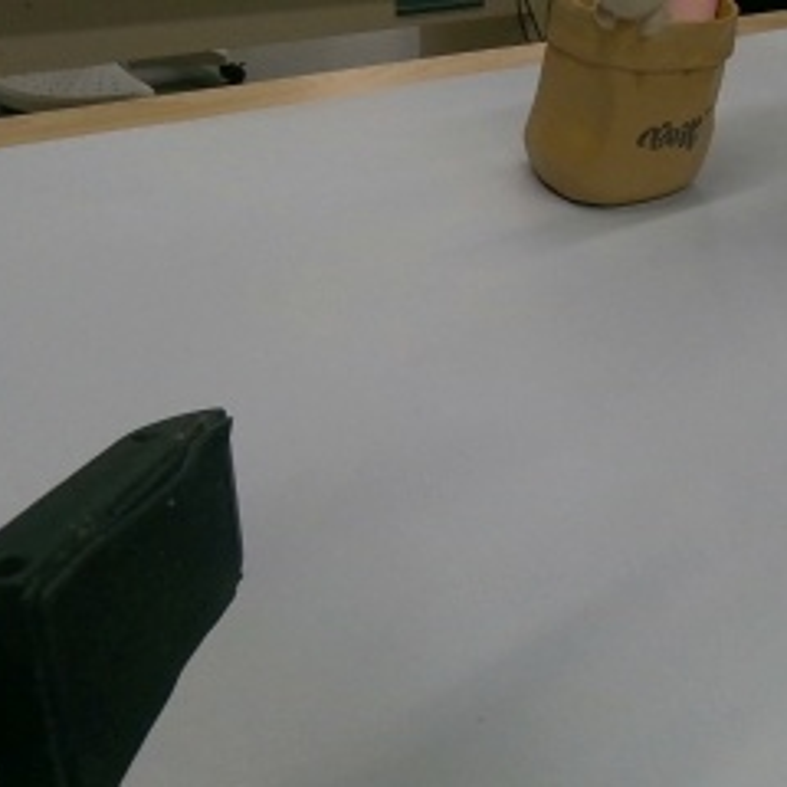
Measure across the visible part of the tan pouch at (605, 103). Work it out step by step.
True size: about 7.9 cm
Edges: (532, 103), (716, 103)
Size in pixels = 716 - 532 = 184 px
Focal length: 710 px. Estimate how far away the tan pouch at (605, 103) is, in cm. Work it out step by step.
Depth = focal length * true size / size in pixels = 710 * 7.9 / 184 = 30.5 cm
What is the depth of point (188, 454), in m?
0.078
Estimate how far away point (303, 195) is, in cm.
31.2
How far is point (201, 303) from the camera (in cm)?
25.0
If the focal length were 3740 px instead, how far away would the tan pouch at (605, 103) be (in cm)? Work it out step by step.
Depth = focal length * true size / size in pixels = 3740 * 7.9 / 184 = 160.6 cm
